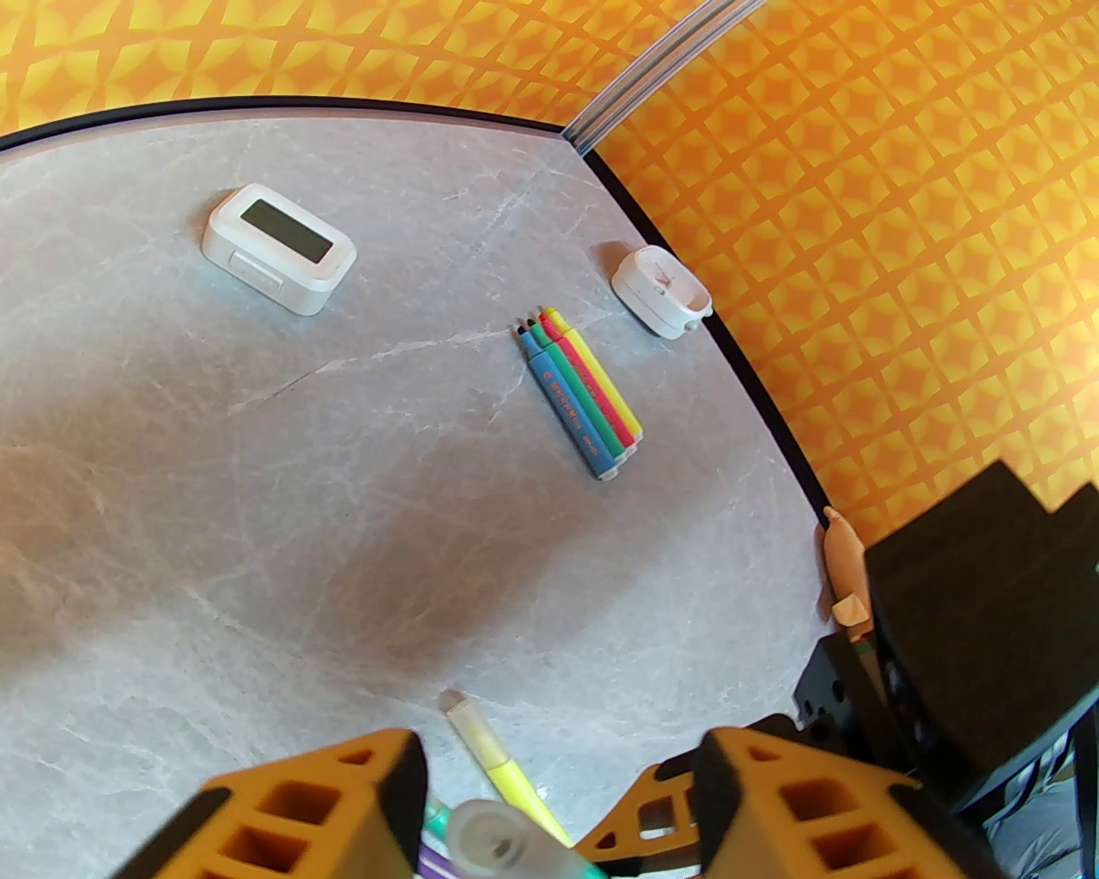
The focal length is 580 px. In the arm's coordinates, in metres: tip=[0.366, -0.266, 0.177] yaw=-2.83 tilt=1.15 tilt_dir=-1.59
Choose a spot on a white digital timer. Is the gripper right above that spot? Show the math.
White digital timer: at (280, 246)
Where the gripper would land: (287, 744)
Error right in the picture ≈ -0.065 m
Error up in the picture ≈ 0.237 m
Picture right, in the arm's axes = (cos(yaw), sin(yaw)) = (cos(-2.83), sin(-2.83)) = (-0.952, -0.307)
Picture up, in the arm's axes = (-sin(yaw), cos(yaw)) = (0.307, -0.952)
Move = error right × picture right + error up × picture up = -0.065 × (-0.952, -0.307) + 0.237 × (0.307, -0.952) = (0.135, -0.206) m
New position = tip + move = (0.366, -0.266) + (0.135, -0.206) = (0.501, -0.472) m
Distance to move = √(0.135² + (-0.206)²) = 0.246 m
Lined up (within 0.02 m)? 0.246 ≥ 0.02, so no
